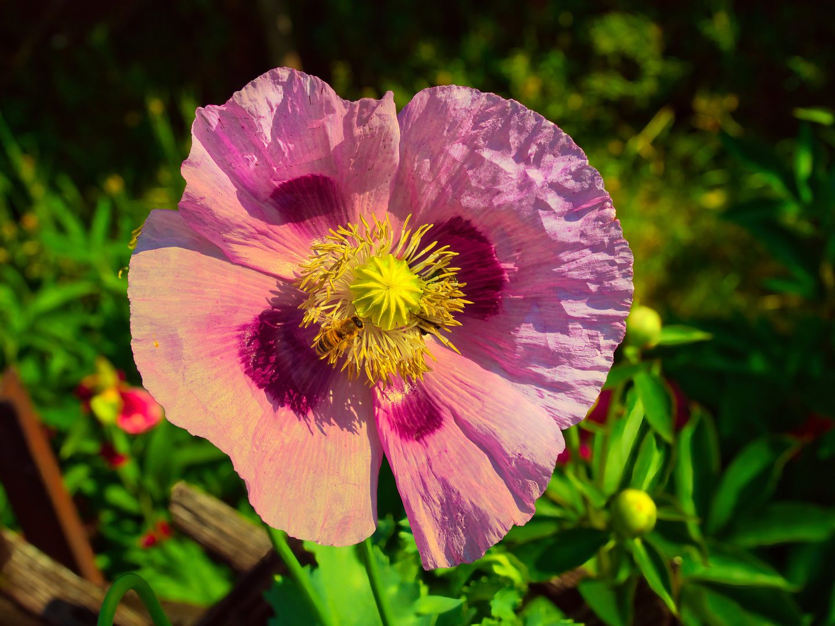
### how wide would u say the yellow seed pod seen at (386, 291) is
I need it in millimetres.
16 millimetres

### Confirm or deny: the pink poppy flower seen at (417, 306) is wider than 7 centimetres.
yes

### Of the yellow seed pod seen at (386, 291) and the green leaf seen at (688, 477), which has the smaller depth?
the yellow seed pod

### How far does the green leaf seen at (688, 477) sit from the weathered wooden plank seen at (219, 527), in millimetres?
168 millimetres

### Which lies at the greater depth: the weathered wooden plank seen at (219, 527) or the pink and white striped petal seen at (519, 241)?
the weathered wooden plank

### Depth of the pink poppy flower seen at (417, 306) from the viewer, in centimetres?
22.0 centimetres

